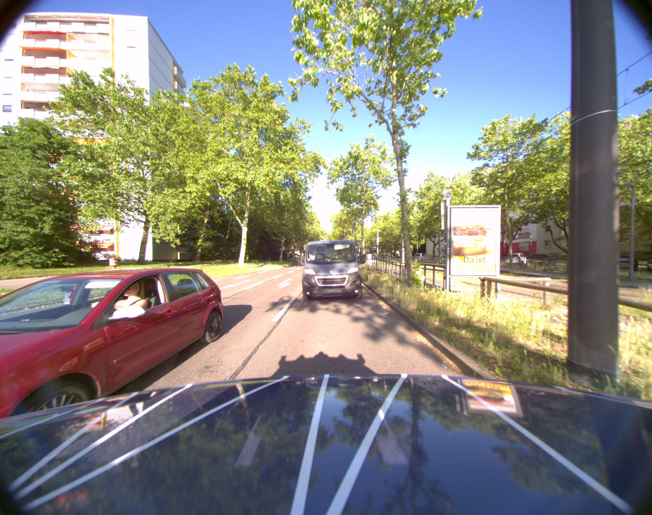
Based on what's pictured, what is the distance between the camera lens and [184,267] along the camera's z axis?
74.6 feet

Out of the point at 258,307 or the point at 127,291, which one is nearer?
the point at 127,291

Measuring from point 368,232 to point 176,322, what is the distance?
68938 mm

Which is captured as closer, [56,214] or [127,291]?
[127,291]

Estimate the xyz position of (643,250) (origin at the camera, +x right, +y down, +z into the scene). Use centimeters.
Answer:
(4267, -123, 3090)

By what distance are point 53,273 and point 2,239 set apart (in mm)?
2819

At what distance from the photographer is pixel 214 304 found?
4.41 meters

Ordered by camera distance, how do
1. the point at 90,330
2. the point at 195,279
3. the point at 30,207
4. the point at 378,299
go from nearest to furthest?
the point at 90,330 → the point at 195,279 → the point at 378,299 → the point at 30,207

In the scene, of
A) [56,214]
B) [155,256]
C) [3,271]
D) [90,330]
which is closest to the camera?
[90,330]

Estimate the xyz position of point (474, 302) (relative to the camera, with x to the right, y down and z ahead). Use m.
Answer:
(3.51, 1.01, 5.45)

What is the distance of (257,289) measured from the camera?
1242 cm

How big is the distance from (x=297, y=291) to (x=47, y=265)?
17527mm

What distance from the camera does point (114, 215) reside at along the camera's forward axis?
55.0ft

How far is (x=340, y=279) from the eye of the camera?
7.28m

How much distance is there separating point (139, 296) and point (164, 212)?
19157 mm

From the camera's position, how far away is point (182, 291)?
3.93 meters

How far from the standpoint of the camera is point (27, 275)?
13.4 metres

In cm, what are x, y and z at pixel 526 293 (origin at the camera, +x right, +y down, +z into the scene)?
(360, 60, 414)

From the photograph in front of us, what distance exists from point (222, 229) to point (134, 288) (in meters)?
42.3

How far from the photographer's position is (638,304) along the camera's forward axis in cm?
629

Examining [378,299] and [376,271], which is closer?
[378,299]

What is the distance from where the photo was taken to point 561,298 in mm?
7773

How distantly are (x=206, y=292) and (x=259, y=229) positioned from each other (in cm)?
4794
